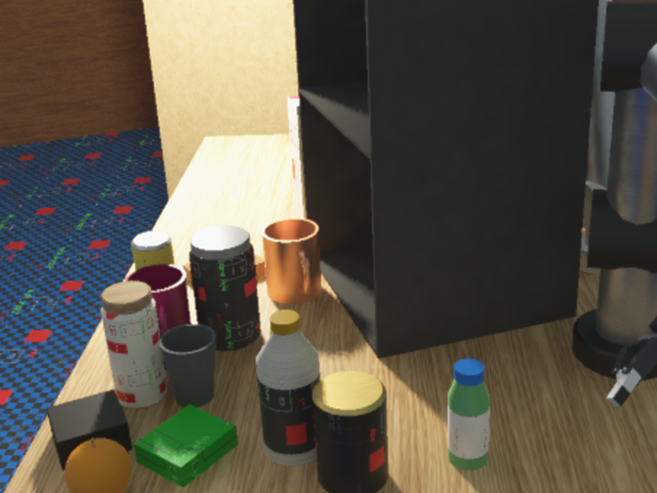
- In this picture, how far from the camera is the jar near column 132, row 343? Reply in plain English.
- The camera sees the jar near column 132, row 343 at a depth of 40.9 inches.
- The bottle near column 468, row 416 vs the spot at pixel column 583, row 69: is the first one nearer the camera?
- yes
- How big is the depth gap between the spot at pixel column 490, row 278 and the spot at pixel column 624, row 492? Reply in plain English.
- Taking the spot at pixel column 624, row 492 as the reference, the spot at pixel column 490, row 278 is farther away by 9.4 inches.
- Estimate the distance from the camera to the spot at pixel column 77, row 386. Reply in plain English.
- Looking through the camera, the spot at pixel column 77, row 386 is about 44.6 inches away.
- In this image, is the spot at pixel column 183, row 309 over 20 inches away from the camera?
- yes
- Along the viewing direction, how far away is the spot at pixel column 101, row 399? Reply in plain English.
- From the lens, the spot at pixel column 101, row 399 is about 40.9 inches away.
